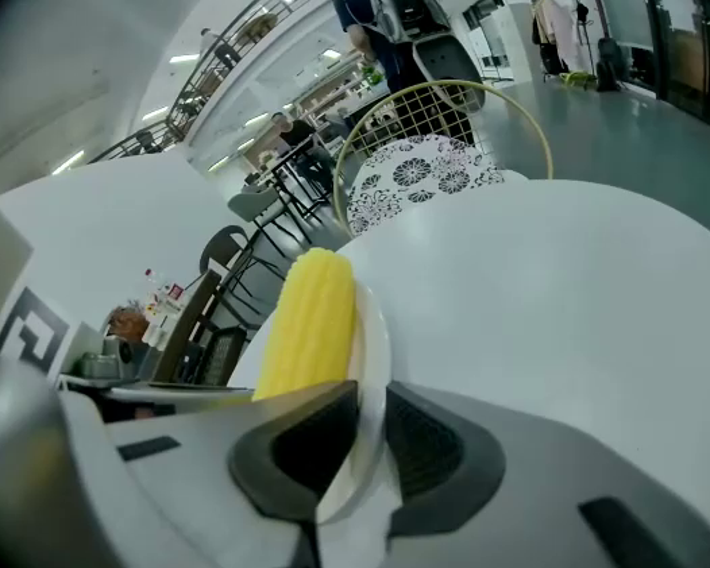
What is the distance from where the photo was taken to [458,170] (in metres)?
0.46

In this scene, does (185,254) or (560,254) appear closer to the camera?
(560,254)

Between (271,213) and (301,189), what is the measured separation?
1140mm

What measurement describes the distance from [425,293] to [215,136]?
582.7 cm

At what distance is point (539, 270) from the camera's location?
0.10m

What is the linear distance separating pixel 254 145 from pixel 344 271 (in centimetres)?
565.0

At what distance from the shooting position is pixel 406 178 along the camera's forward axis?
1.705 feet

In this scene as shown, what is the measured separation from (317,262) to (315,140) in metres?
3.00

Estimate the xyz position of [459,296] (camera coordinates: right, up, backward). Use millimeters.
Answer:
(68, -8, -124)

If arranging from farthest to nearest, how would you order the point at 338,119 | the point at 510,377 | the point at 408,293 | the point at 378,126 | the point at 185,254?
the point at 185,254 → the point at 338,119 → the point at 378,126 → the point at 408,293 → the point at 510,377

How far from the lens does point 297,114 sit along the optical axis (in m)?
3.48

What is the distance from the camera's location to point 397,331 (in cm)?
13.6

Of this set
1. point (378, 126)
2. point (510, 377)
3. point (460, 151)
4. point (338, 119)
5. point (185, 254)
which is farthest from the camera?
point (185, 254)

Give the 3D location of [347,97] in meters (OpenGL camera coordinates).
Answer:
(-0.205, 3.576, -3.147)

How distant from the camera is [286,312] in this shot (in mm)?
132

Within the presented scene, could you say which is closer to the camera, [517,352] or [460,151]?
[517,352]

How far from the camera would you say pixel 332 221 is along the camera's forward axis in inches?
81.21

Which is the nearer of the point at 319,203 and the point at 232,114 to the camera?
the point at 319,203

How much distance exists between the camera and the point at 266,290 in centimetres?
190.2

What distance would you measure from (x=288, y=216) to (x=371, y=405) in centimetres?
291.7

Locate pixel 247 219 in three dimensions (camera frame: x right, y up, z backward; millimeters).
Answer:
(-983, 588, -1730)

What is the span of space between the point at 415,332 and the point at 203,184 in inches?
151.14

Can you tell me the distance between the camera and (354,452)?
3.70 inches
